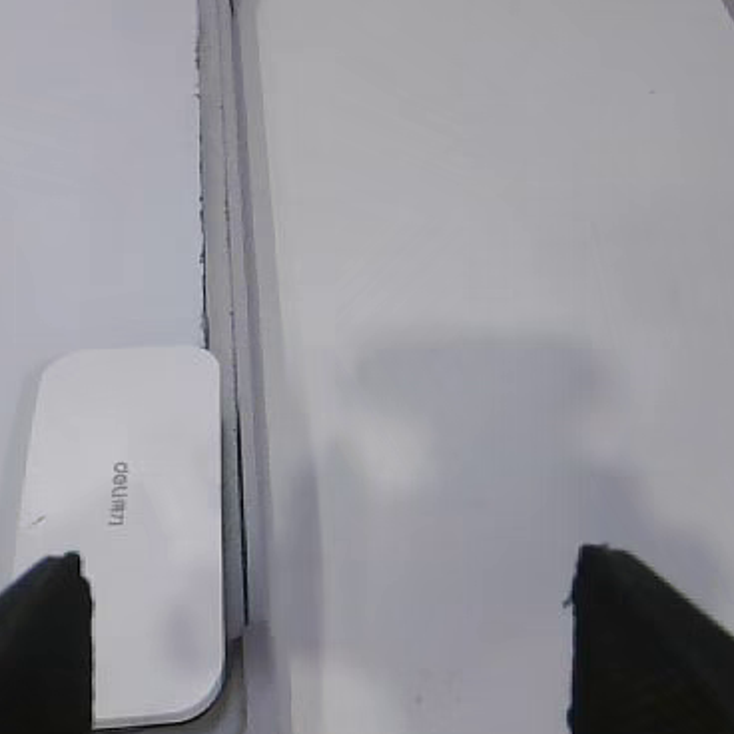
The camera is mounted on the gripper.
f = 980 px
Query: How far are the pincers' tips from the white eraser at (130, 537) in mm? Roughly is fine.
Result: 182 mm
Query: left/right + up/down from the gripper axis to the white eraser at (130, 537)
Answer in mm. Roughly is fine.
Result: left 57 mm, down 83 mm
